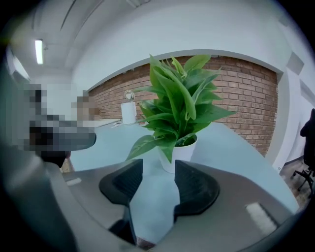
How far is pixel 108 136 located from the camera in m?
0.427

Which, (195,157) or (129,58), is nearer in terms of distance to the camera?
(195,157)

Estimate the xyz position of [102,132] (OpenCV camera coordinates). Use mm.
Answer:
(-429, 61, 496)

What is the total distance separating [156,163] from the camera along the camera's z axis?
20.6cm

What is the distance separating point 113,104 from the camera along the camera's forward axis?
1081 mm

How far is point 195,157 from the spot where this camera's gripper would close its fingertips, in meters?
0.175

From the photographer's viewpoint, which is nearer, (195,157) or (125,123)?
(195,157)

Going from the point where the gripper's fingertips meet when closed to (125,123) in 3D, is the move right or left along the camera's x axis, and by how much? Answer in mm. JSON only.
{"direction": "left", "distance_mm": 335}

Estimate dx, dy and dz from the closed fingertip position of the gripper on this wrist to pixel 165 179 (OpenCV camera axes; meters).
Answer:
(0.022, 0.074, 0.044)

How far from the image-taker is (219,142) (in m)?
0.275

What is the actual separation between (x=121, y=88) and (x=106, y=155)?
39.73 inches

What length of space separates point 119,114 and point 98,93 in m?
0.759

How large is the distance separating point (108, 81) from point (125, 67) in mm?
539

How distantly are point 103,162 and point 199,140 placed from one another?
0.403 metres

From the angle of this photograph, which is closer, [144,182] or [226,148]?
[144,182]

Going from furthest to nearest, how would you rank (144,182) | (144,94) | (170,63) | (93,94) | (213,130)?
(93,94) > (144,94) > (170,63) > (213,130) > (144,182)

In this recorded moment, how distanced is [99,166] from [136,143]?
0.567 ft

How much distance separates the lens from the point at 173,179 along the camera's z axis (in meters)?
0.146

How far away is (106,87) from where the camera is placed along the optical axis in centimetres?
105.2

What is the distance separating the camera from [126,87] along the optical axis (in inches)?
35.57

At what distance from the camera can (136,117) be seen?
3.124ft

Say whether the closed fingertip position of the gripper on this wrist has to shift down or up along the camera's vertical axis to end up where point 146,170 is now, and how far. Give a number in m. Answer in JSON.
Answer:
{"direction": "down", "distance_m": 0.070}

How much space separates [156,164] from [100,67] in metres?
1.563

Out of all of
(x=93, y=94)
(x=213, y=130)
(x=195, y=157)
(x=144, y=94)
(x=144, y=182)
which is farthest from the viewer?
(x=93, y=94)

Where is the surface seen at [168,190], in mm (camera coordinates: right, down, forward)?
(21, 133, 121)

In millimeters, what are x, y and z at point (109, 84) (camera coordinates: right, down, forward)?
(-797, -656, 1008)

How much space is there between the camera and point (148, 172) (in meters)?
0.172
